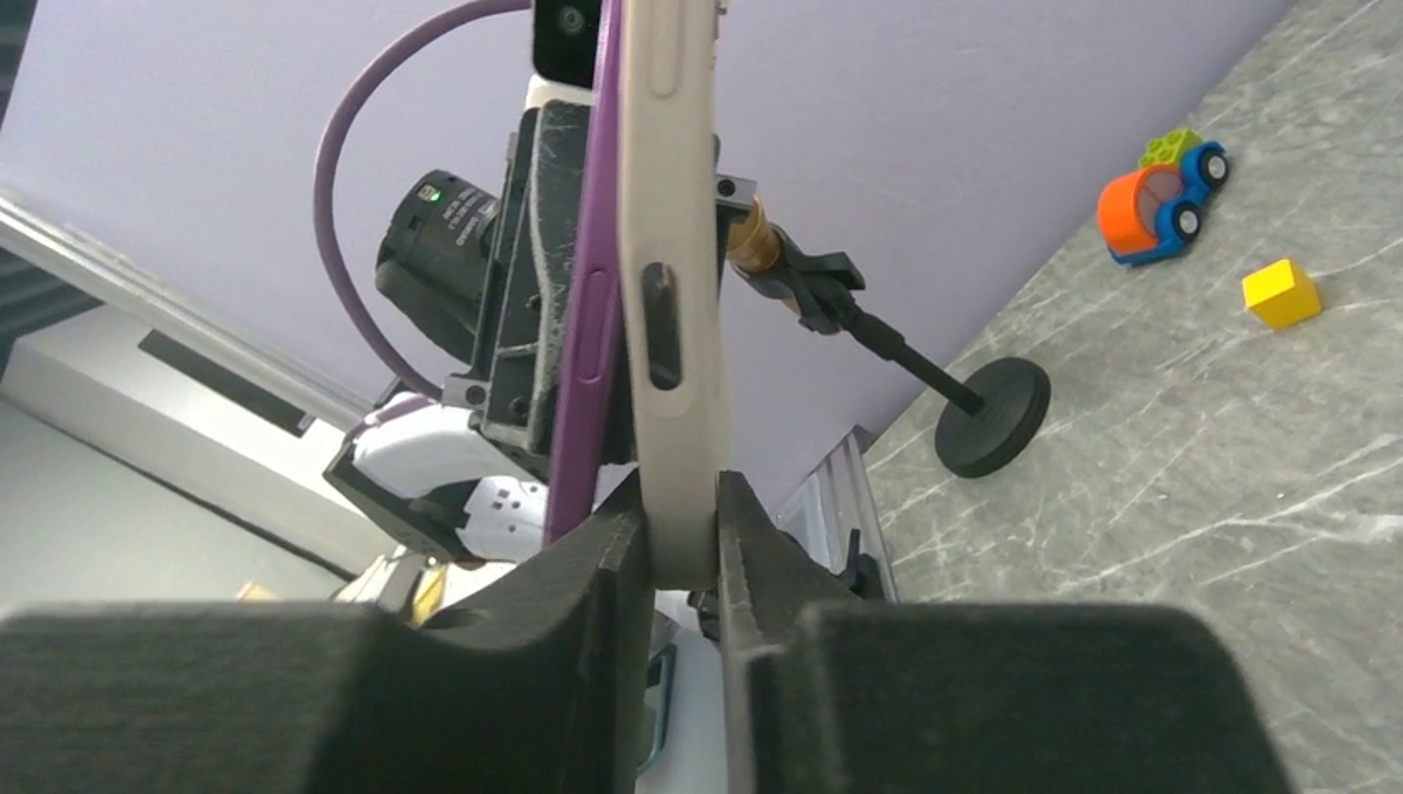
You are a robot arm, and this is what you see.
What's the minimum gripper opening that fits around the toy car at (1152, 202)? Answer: 8.8 centimetres
